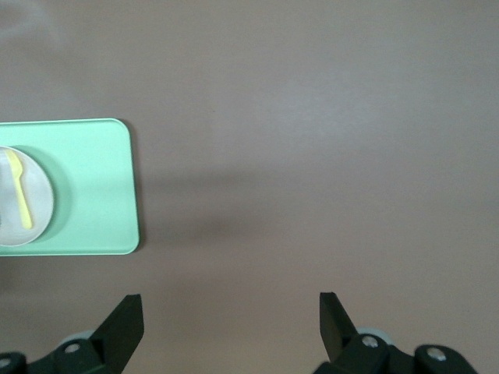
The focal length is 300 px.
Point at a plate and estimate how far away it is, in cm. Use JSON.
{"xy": [35, 183], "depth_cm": 58.9}
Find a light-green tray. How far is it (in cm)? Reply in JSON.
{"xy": [83, 155], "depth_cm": 57.8}
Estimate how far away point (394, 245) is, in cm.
57.3
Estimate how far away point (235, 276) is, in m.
0.602
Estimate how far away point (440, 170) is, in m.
0.547
